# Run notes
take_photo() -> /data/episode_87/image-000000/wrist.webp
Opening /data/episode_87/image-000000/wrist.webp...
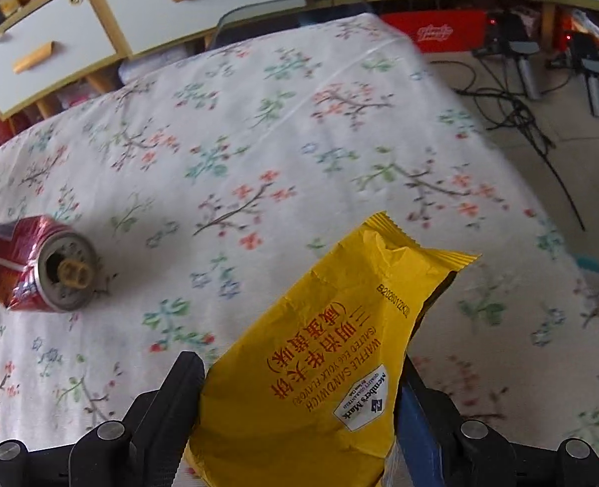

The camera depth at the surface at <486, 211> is 7 in.
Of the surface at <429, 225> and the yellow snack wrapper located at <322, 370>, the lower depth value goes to the yellow snack wrapper located at <322, 370>.
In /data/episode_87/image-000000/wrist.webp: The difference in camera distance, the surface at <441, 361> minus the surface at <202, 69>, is -5 in.
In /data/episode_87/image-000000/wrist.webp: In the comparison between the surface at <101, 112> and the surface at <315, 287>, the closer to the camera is the surface at <315, 287>.
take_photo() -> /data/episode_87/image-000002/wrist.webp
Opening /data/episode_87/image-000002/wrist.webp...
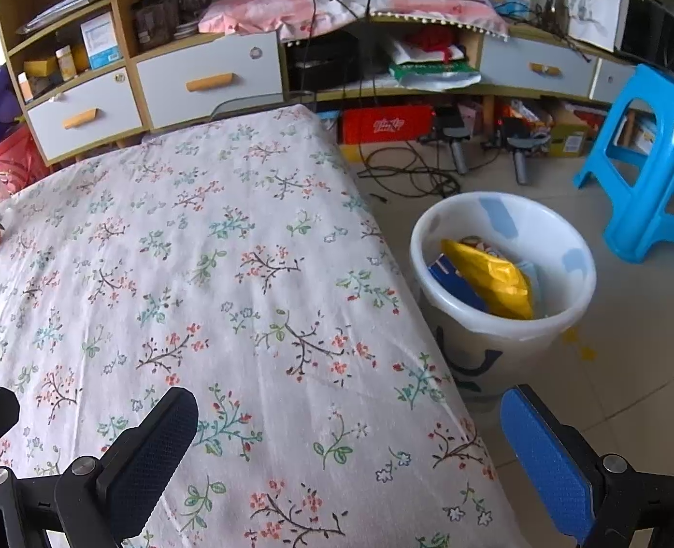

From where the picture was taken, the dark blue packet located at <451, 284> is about 12 in away.
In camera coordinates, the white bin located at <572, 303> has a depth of 11 in.
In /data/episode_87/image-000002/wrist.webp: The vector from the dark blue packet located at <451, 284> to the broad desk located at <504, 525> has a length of 8 in.
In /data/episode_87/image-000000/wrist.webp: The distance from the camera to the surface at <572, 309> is 5 in.
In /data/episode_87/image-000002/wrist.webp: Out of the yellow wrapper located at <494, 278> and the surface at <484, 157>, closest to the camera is the yellow wrapper located at <494, 278>.
